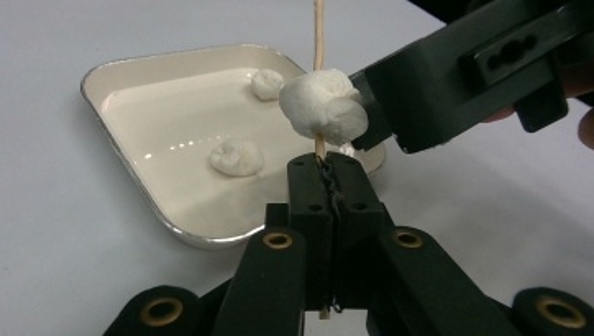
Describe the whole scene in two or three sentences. A shallow off-white tray with a shiny rim sits on a plain light surface, with soft white lumps in it. In front of it, black jaws hold an upright wooden stick with a white lump on it. Another black tool reaches in from the right, next to the lump, with part of a hand visible behind it.
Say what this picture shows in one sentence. A black gripper holds a thin wooden stick with a puffy white lump on it, in front of a pale tray holding more white lumps.
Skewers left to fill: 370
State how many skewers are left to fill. There are 370 skewers left to fill.
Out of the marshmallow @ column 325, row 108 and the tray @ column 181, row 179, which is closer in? marshmallow
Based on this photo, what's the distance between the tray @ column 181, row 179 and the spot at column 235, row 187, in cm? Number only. 3.0
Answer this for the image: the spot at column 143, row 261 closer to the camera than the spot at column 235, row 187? yes
